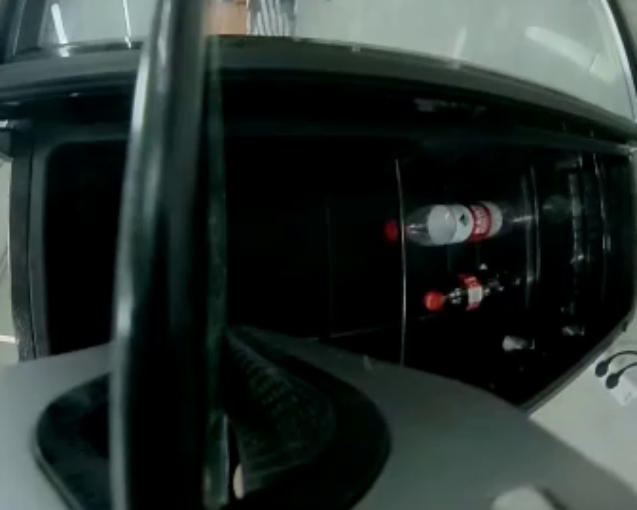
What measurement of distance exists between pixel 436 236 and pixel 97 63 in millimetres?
472

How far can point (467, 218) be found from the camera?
452mm

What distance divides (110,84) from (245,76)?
7.4 cm

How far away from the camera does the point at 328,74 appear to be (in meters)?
0.14

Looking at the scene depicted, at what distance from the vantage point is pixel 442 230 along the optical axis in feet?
1.49

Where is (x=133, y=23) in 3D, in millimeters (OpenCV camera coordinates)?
(-106, -142, 112)

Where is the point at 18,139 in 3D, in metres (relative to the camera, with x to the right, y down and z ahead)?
(-0.217, -0.076, 0.121)

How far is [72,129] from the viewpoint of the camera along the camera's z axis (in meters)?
0.14

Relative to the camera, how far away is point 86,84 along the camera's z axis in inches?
3.80

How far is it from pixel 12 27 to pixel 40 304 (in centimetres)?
20.1

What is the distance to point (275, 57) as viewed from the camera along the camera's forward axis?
0.13 metres

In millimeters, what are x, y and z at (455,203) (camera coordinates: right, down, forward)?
(226, -74, 472)

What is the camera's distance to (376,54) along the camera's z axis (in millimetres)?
156

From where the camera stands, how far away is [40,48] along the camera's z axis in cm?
8.7

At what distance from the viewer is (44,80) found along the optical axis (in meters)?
0.09
